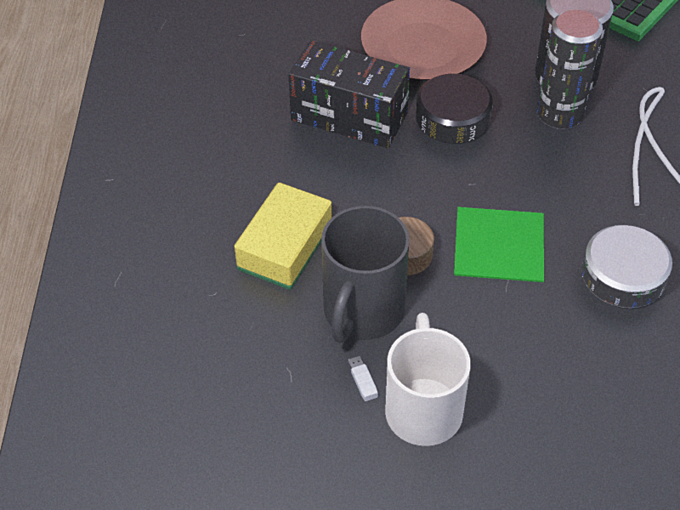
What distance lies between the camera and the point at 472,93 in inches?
51.27

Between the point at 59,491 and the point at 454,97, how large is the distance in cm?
60.2

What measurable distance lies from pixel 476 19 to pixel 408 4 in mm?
88

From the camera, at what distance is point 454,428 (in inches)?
41.72

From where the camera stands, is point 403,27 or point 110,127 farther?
point 403,27

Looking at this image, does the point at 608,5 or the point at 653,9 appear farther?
the point at 653,9

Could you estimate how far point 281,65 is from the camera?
54.57 inches

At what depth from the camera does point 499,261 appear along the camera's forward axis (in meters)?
1.193

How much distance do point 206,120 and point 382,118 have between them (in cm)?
20.9

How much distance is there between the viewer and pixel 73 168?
50.49 inches

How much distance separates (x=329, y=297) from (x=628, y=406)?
299mm

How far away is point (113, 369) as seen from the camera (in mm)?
1117

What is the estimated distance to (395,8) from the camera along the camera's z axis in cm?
142.8

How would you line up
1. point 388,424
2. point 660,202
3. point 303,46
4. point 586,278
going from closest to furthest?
point 388,424, point 586,278, point 660,202, point 303,46

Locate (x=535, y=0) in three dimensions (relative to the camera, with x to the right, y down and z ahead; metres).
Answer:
(0.245, -0.320, 1.458)

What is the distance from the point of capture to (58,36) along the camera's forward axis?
2657 mm

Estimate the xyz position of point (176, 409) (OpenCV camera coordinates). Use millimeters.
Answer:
(-153, 145, 1088)

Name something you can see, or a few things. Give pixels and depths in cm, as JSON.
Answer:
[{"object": "mug", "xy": [426, 373], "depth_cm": 109.5}, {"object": "can", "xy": [626, 266], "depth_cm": 114.7}]
